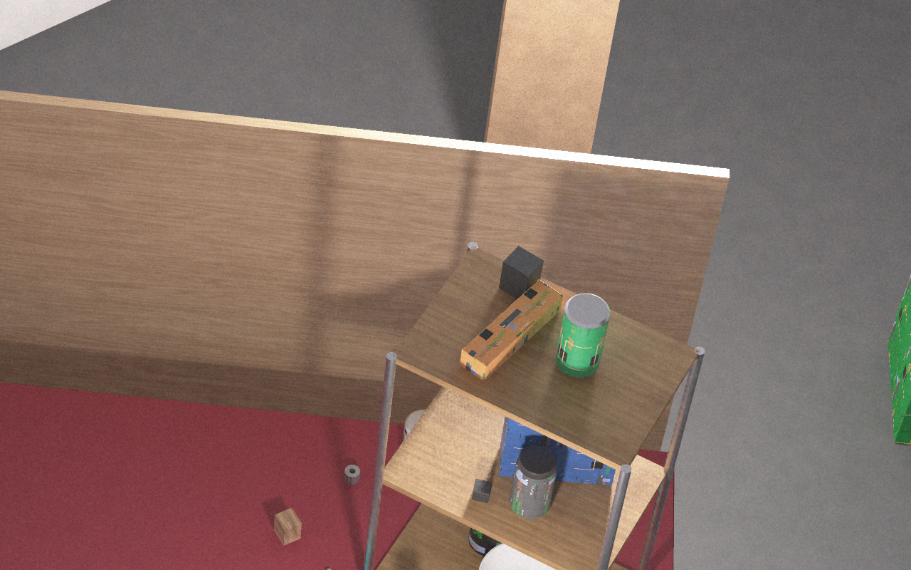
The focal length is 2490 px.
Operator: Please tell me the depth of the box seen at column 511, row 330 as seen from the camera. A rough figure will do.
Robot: 3.7m
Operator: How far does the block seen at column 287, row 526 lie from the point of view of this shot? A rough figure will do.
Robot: 4.1m
